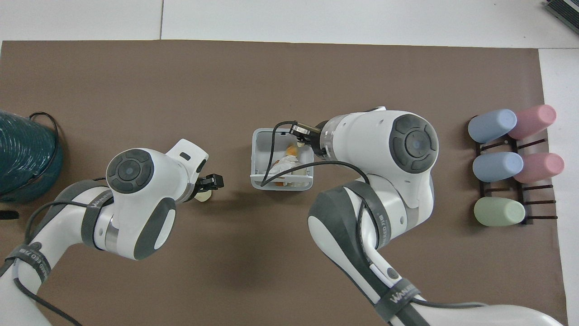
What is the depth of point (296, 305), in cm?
82.5
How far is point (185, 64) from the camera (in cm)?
92.3
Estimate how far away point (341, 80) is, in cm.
92.2
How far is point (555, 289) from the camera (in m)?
0.847
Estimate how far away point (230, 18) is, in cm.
93.9
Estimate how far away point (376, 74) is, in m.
0.925
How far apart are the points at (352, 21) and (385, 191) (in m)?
0.713
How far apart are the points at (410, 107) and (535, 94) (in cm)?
38.0
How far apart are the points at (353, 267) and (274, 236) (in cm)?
48.6
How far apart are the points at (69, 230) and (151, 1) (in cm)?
76.0
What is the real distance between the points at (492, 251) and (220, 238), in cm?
74.8
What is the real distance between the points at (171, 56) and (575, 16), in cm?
119.7
